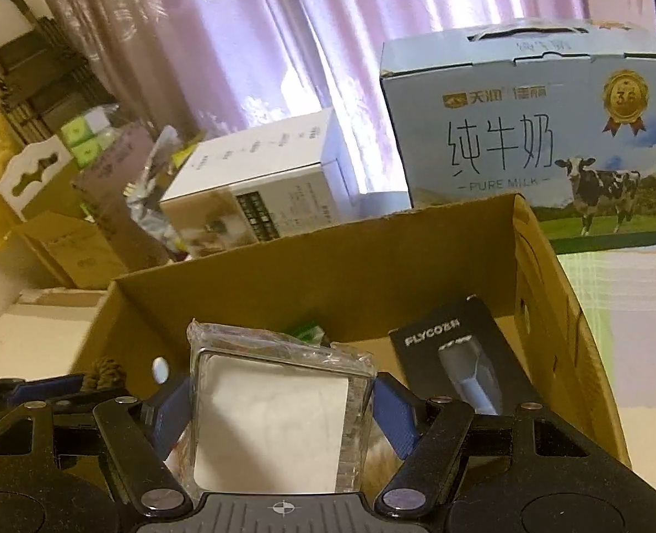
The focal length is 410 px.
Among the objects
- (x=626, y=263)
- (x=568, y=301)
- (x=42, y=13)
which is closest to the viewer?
(x=568, y=301)

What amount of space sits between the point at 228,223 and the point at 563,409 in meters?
0.340

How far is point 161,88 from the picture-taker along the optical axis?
142.2cm

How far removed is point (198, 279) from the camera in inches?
12.54

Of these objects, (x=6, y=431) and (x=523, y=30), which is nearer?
(x=6, y=431)

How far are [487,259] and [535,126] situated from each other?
4.51 inches

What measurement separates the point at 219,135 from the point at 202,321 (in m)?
1.314

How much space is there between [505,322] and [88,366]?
34.0cm

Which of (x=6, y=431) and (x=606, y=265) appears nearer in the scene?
(x=6, y=431)

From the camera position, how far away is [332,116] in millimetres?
428

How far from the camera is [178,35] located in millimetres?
1249

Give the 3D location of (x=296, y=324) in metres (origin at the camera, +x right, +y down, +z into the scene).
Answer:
(-0.027, 0.049, 0.351)

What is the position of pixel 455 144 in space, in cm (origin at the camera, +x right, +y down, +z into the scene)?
(10.3, -9.7, 30.9)

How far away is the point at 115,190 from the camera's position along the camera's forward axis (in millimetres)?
1001

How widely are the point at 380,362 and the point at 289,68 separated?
1.195 metres

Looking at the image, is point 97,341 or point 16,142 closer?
point 97,341

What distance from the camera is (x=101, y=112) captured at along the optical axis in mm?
1117

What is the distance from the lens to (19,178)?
1.041 meters

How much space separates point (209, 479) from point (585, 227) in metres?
0.373

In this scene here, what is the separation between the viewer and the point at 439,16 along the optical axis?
1.037 metres

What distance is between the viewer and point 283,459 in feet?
0.414

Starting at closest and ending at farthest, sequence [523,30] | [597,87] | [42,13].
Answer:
[597,87] → [523,30] → [42,13]

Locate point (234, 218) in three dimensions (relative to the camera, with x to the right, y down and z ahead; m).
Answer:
(-0.093, -0.048, 0.404)
